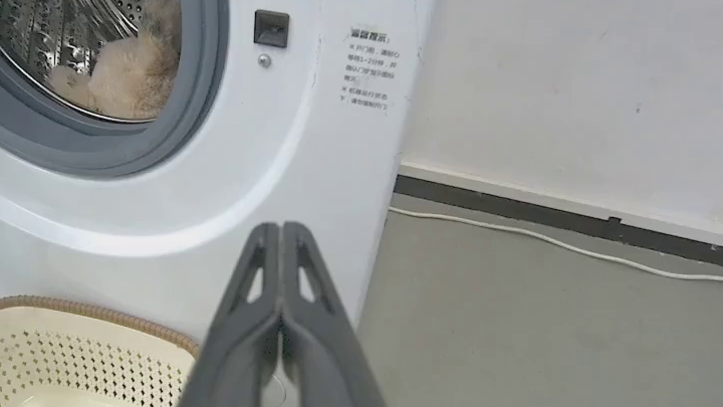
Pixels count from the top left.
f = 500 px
distance camera the black baseboard seen at (x=528, y=211)
Use m. If something is missing from the image, reply 'null'.
The range from the camera to the black baseboard seen at (x=528, y=211) is 0.960 m.
Point to a scuffed white wall, then give the depth in m. If something is missing from the image, reply 'null'.
(x=634, y=3), 0.747 m
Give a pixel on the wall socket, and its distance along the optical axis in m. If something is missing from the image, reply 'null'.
null
Please report the distance between the lens and the point at (x=292, y=179). Use m.
The distance between the camera and the point at (x=292, y=179) comes out to 0.355 m.
